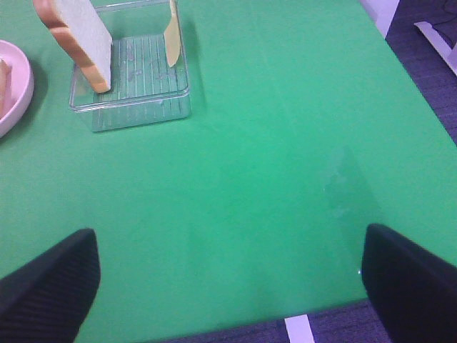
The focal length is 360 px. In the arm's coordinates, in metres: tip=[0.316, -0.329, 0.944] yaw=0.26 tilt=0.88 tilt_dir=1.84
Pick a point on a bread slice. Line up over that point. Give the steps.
Bread slice: at (73, 21)
Where the gripper would land: (226, 317)
Error right in the image ~ -0.166 m
Error up in the image ~ 0.294 m
Image right, in the arm's axes = (cos(yaw), sin(yaw)) = (cos(0.26), sin(0.26)) = (0.966, 0.257)
Image up, in the arm's axes = (-sin(yaw), cos(yaw)) = (-0.257, 0.966)
Move = error right * image right + error up * image up = -0.166 * (0.966, 0.257) + 0.294 * (-0.257, 0.966) = (-0.236, 0.241) m
Goal = tip + move = (0.316, -0.329) + (-0.236, 0.241) = (0.080, -0.088) m
Distance to move = sqrt((-0.236)**2 + 0.241**2) = 0.337 m
Lined up to begin with (within 0.02 m)? 0.337 >= 0.02, so no
